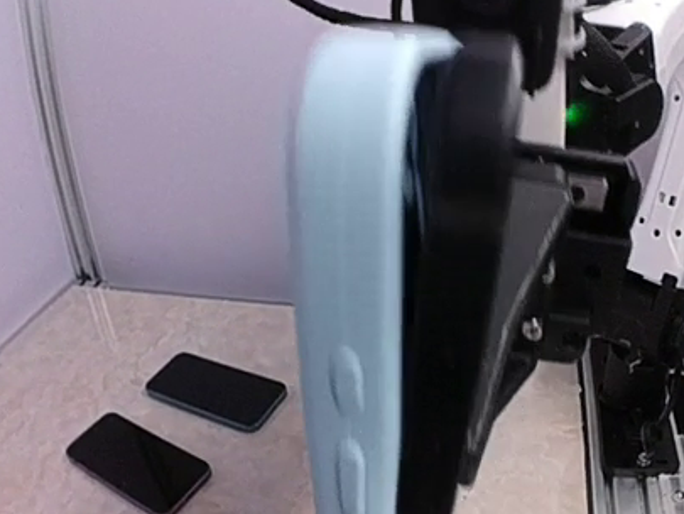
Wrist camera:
Please report the distance between the lens and point (233, 261). Reply in plain English. Answer: Roughly 83.7 centimeters from the viewpoint.
depth of point (561, 271)
Reply in plain English. Answer: It's about 16.7 centimeters away.
Give me the range from the camera to point (573, 470). Reply in plain English. Answer: Close to 46.2 centimeters.
Is point (369, 296) farther from the camera than point (673, 29), or is it the other way around? Reply in plain English. Answer: Point (673, 29) is the more distant one.
